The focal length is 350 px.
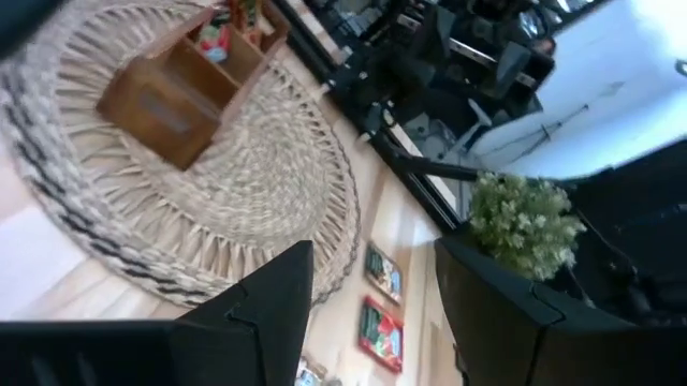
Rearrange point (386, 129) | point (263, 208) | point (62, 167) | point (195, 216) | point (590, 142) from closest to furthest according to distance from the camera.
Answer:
point (62, 167) < point (195, 216) < point (263, 208) < point (386, 129) < point (590, 142)

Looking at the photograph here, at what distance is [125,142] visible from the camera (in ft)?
0.885

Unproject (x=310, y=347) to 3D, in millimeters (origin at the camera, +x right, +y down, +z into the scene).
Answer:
(-32, 139, 317)

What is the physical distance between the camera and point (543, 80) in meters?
0.392

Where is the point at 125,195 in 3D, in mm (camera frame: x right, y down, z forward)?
(-161, 0, 251)

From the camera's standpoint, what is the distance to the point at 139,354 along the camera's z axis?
1.38 inches

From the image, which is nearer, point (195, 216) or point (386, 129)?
point (195, 216)

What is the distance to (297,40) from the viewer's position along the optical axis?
0.567 metres

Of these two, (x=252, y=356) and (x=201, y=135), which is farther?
(x=201, y=135)

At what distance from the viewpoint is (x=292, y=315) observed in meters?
0.081

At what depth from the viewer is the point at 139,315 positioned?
0.227 meters

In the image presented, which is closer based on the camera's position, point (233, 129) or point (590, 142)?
point (233, 129)

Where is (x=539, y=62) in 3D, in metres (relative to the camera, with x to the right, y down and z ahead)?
(0.216, -0.149, 0.384)

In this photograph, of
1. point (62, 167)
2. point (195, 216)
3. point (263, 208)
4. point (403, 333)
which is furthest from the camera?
point (403, 333)

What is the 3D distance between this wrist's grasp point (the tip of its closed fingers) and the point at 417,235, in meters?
0.507

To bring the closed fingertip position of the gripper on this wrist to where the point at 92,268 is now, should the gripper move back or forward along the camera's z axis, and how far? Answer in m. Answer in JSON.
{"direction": "forward", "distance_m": 0.109}

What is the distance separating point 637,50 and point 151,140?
4.734 m

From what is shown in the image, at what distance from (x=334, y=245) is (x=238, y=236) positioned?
0.131 metres

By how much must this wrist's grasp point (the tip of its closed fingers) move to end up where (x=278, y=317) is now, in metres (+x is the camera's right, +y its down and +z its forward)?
(-0.024, 0.005, -0.040)

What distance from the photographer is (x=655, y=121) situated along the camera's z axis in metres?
3.542

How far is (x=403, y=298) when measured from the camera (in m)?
0.472

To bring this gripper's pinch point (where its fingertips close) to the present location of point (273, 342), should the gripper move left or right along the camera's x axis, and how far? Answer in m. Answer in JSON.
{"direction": "left", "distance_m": 0.024}

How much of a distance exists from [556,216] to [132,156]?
53.6 cm

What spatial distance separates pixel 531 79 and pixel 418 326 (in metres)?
0.340

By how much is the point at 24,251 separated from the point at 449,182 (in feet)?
2.330

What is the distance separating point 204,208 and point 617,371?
29.7 cm

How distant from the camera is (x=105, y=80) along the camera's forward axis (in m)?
0.281
